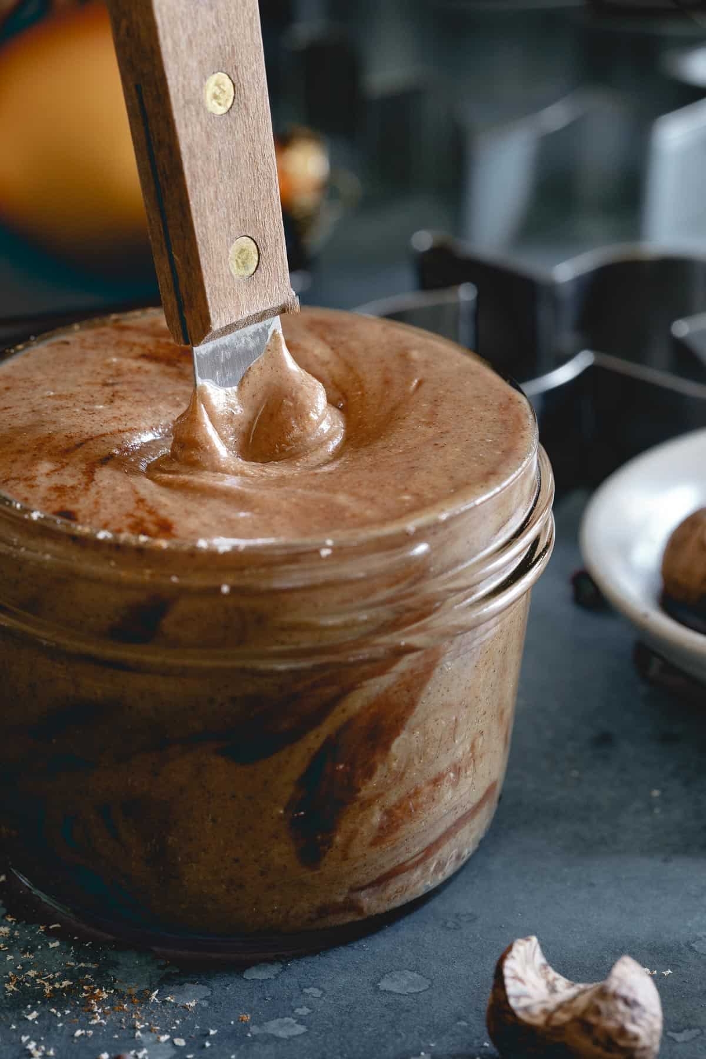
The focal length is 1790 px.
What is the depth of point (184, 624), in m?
0.25
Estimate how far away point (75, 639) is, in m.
0.26
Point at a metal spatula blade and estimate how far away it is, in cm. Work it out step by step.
Position in the image: (233, 353)
Endpoints: (196, 377), (280, 322)
Span in the image = sqrt((280 - 196)^2 + (377 - 322)^2) = 100 px
Physical span ≈ 1.6 cm
Distance from the camera = focal length * physical span / span in the image = 1790 * 1.6 / 100 = 28.6 cm
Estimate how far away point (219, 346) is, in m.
0.28
